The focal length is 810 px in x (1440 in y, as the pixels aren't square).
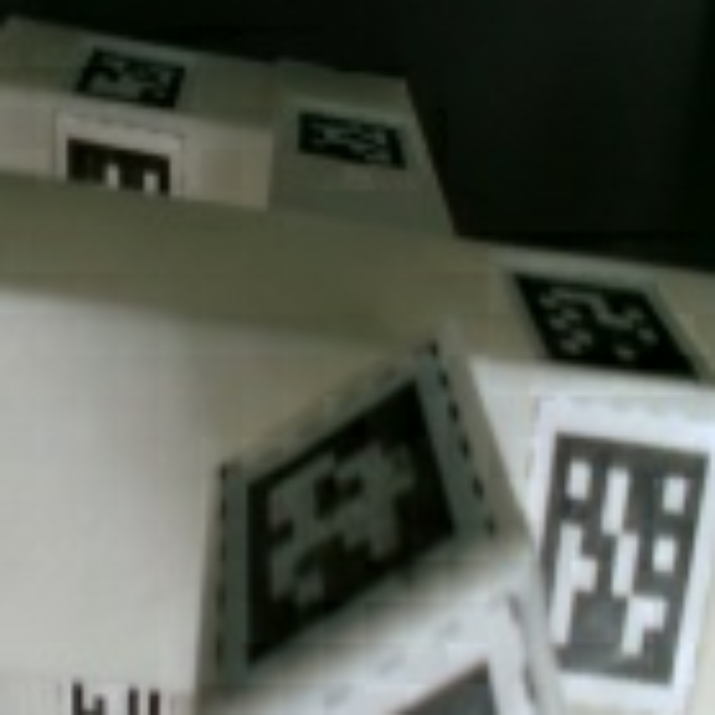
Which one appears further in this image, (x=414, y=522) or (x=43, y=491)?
(x=43, y=491)

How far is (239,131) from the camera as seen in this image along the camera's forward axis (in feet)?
0.49

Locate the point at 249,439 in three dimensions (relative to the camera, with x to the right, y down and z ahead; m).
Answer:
(-0.012, 0.005, 0.092)

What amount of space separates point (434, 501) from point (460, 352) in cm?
1.5

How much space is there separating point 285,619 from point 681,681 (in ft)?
0.19

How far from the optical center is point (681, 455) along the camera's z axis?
0.09 m

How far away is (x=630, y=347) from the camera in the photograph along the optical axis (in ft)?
0.32

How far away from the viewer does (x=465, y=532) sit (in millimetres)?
63

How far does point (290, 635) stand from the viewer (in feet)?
0.21

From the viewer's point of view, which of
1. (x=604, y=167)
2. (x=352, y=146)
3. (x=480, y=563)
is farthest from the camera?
(x=604, y=167)

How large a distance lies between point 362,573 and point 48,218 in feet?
0.18

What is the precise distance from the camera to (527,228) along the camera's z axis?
0.653ft

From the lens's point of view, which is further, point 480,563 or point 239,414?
point 239,414

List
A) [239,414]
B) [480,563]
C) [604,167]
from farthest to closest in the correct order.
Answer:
[604,167] > [239,414] > [480,563]

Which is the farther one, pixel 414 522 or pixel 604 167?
pixel 604 167

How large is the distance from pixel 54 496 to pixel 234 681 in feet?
0.12

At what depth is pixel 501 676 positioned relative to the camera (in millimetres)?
61

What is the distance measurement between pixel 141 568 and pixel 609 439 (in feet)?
0.18

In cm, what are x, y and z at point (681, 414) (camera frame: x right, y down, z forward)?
(3.7, 0.4, 9.3)

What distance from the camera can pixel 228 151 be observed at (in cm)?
15.0

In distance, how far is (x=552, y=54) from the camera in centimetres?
19.1

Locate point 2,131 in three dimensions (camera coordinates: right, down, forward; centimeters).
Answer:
(-6.4, -2.3, 14.6)
